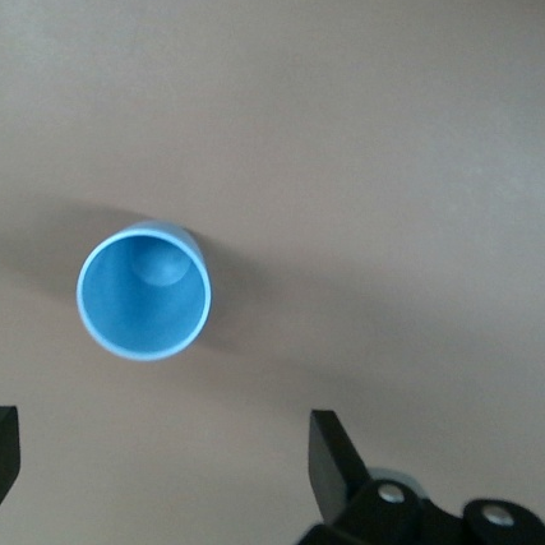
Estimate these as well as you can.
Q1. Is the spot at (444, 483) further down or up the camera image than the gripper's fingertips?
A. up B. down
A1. B

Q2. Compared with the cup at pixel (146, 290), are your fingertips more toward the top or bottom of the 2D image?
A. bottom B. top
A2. A

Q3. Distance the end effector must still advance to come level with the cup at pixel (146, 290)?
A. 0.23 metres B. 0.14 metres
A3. A

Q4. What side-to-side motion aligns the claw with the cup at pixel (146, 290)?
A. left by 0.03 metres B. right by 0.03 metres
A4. A

